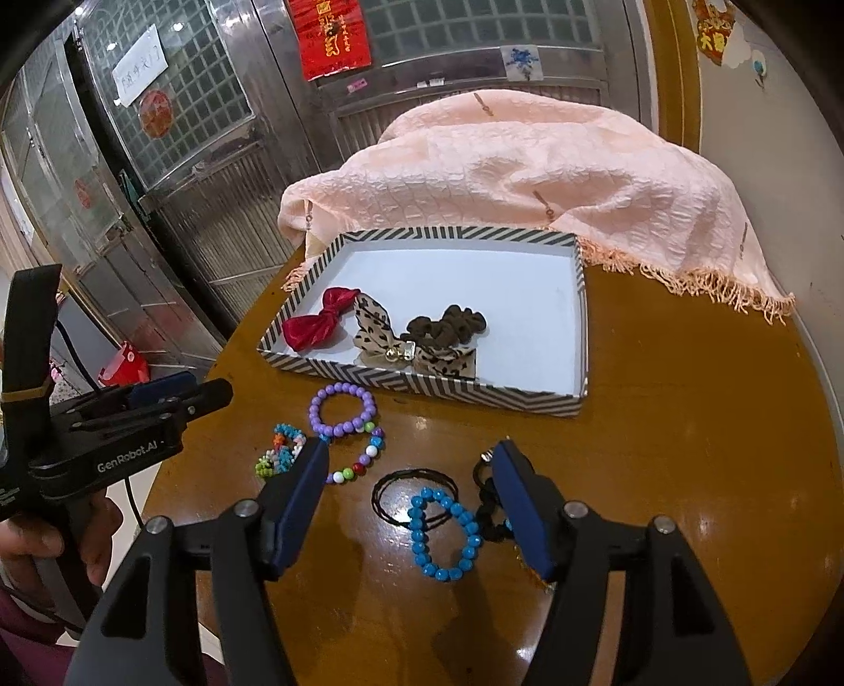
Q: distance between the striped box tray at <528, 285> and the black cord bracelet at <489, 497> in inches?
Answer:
9.4
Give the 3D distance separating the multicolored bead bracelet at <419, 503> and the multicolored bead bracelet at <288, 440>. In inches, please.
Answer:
5.8
